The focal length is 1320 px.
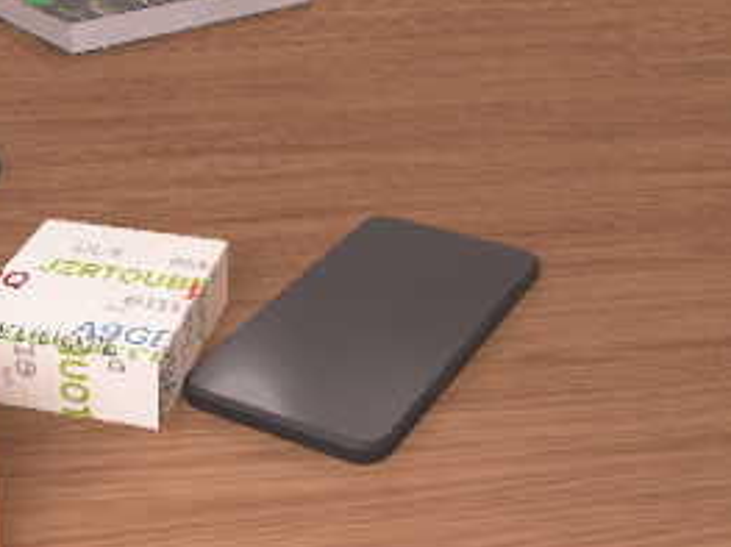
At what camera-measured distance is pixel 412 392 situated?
42.5cm

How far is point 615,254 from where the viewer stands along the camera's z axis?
1.765ft

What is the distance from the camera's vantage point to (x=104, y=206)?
1.810 ft

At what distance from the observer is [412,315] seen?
0.47 m

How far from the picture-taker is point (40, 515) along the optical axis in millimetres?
370

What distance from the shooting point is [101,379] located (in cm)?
40.5

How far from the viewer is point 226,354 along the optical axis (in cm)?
43.8
